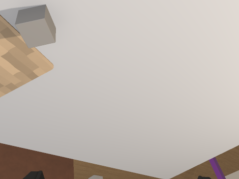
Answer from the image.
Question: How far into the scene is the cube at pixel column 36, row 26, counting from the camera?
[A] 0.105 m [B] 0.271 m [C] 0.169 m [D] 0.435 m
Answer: B

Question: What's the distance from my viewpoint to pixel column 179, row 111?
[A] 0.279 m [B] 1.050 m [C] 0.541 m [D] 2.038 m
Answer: C

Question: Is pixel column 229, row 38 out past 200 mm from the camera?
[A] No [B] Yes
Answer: B

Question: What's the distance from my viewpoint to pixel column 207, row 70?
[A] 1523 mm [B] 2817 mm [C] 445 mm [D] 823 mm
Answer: C

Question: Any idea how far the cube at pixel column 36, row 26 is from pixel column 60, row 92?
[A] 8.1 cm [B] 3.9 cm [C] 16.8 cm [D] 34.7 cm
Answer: C

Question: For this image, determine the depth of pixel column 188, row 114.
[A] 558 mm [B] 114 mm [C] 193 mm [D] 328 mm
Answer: A

